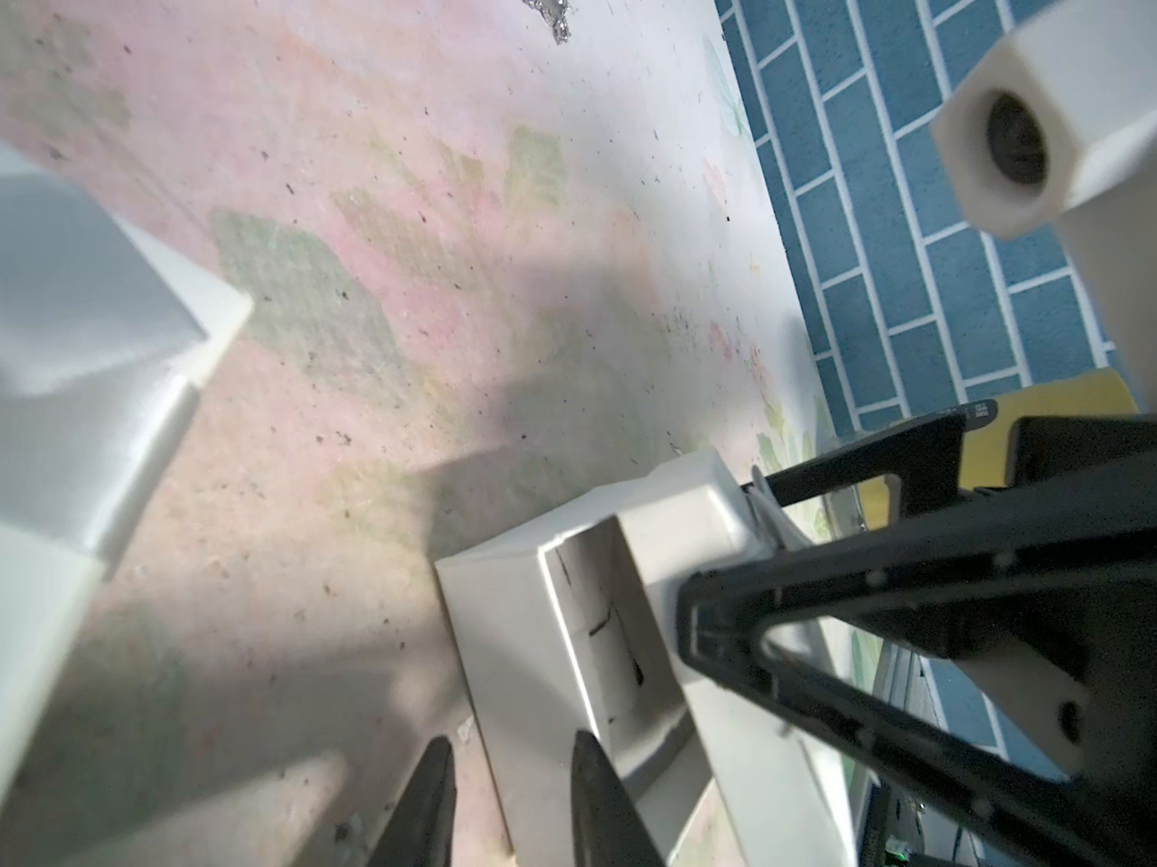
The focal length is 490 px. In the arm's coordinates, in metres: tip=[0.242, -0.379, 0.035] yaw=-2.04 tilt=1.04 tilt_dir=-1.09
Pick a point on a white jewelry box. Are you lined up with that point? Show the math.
White jewelry box: pixel (494, 676)
Spot straight below the gripper: (453, 728)
Offset right in the image ≈ 0.004 m
Offset up in the image ≈ 0.010 m
Image right, in the arm's axes = (cos(yaw), sin(yaw)) = (cos(-2.04), sin(-2.04)) = (-0.452, -0.892)
Image up, in the arm's axes = (-sin(yaw), cos(yaw)) = (0.892, -0.452)
Move = offset right * image right + offset up * image up = 0.004 * (-0.452, -0.892) + 0.010 * (0.892, -0.452) = (0.007, -0.008) m
Goal = tip + move = (0.242, -0.379) + (0.007, -0.008) = (0.249, -0.387) m
Length of the move = sqrt(0.007^2 + (-0.008)^2) = 0.011 m
Lined up (within 0.02 m)? 0.011 < 0.02, so yes
